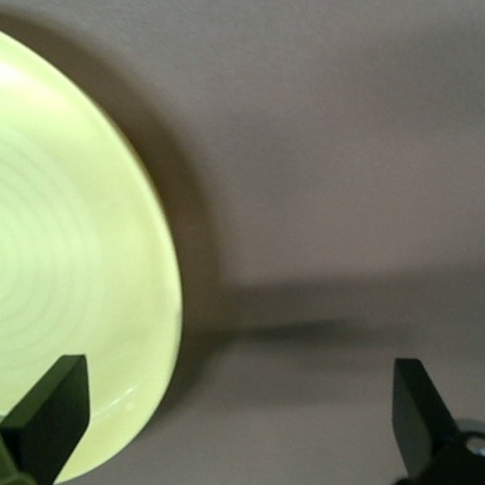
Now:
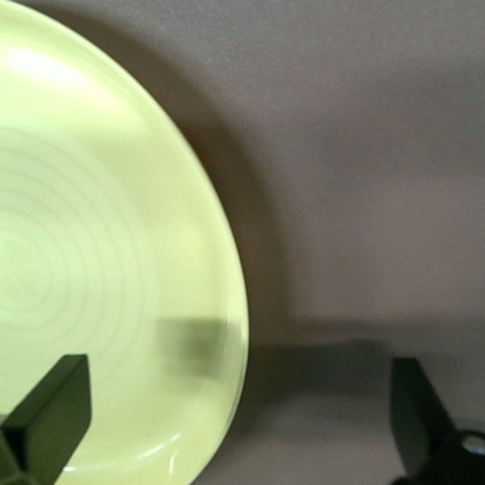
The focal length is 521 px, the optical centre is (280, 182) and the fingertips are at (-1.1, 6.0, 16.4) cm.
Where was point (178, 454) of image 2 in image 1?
[133, 405]
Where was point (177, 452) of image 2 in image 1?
[132, 402]
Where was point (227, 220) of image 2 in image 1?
[163, 205]
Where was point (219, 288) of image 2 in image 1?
[155, 262]
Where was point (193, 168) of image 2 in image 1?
[125, 152]
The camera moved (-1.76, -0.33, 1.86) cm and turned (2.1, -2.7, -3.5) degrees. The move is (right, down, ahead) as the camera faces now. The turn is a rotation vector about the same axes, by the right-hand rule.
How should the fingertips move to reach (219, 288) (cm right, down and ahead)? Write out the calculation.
In image 1: (155, 262)
Lens distortion: small
Corrected for the turn = (155, 262) rotated by (-2.1, 2.7, 3.5) degrees = (175, 274)
Parallax in x = 175 - 219 = -44 px
Pixels from centre = 175 - 280 = -105 px
Depth = (focal length × move right - pixels from centre × move ahead) / parallax = (521 × (-1.76) - (-105) × 1.86) / (-44) = (-916.96 - (-195.3)) / (-44) = -721.66 / (-44) = 16.4 cm
Right of the camera = (x - centre x) × depth / focal length = (219 - 280) × 16.4 / 521 = -1.9 cm
Down from the camera = (y - centre y) × depth / focal length = (288 - 182) × 16.4 / 521 = 3.3 cm
From the fingertips = (right, down, depth) - fingertips = (-1.9, 3.3, 16.4) - (-1.1, 6.0, 16.4) = (-0.8, -2.7, 0.0) cm
Would closing now pinch that exact spot? no
